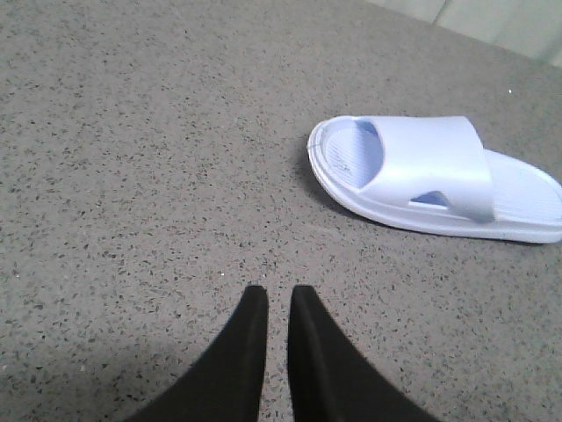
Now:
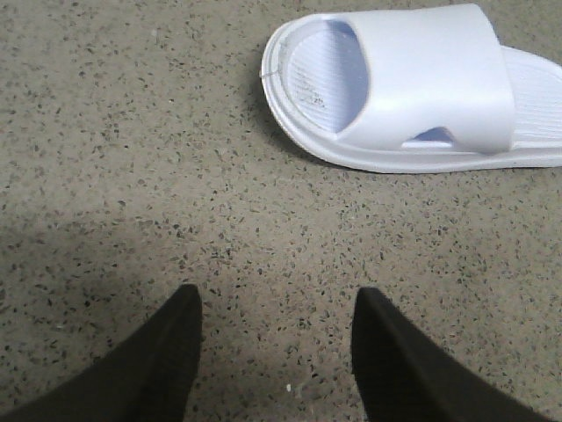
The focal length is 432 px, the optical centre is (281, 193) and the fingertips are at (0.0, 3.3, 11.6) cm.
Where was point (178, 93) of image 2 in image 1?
[248, 157]
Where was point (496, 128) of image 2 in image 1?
[480, 194]
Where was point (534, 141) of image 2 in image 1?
[516, 217]
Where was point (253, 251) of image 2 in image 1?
[292, 266]
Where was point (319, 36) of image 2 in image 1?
[349, 131]
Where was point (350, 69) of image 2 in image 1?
[371, 154]
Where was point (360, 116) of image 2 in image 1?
[377, 176]
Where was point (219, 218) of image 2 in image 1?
[270, 239]
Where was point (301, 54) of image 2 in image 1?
[336, 139]
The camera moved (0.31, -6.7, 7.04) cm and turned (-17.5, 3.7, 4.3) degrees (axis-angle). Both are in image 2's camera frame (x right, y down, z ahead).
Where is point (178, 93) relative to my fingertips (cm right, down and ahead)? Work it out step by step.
In image 1: (248, 157)
Lens distortion: small
Without the rotation = (248, 157) rotated by (17.5, -3.7, -4.3) degrees = (208, 19)
Disparity in y = 19 - 93 = -74 px
Pixels from centre = 19 - 193 = -174 px
Depth = (focal length · move down - pixels from centre · move ahead) / disparity = (432 · (-6.7) - (-174) · 7.04) / (-74) = (-2894.4 - (-1224.96)) / (-74) = -1669.44 / (-74) = 22.6 cm
Right of the camera = (x - centre x) · depth / focal length = (178 - 281) · 22.6 / 432 = -5.4 cm
Down from the camera = (y - centre y) · depth / focal length = (93 - 193) · 22.6 / 432 = -5.2 cm
Offset = (right, down, depth) - fingertips = (-5.4, -5.2, 22.6) - (0.0, 3.3, 11.6) = (-5.4, -8.5, 11.0) cm
Would closing now pinch that exact spot? no
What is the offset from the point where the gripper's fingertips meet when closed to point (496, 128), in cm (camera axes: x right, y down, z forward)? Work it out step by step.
In image 1: (480, 194)
Lens distortion: small
Without the rotation = (480, 194) rotated by (17.5, -3.7, -4.3) degrees = (451, 45)
Disparity in y = 45 - 128 = -83 px
Pixels from centre = 45 - 193 = -148 px
Depth = (focal length · move down - pixels from centre · move ahead) / disparity = (432 · (-6.7) - (-148) · 7.04) / (-83) = (-2894.4 - (-1041.92)) / (-83) = -1852.48 / (-83) = 22.3 cm
Right of the camera = (x - centre x) · depth / focal length = (496 - 281) · 22.3 / 432 = 11.1 cm
Down from the camera = (y - centre y) · depth / focal length = (128 - 193) · 22.3 / 432 = -3.4 cm
Offset = (right, down, depth) - fingertips = (11.1, -3.4, 22.3) - (0.0, 3.3, 11.6) = (11.1, -6.7, 10.7) cm
Would closing now pinch that exact spot? no
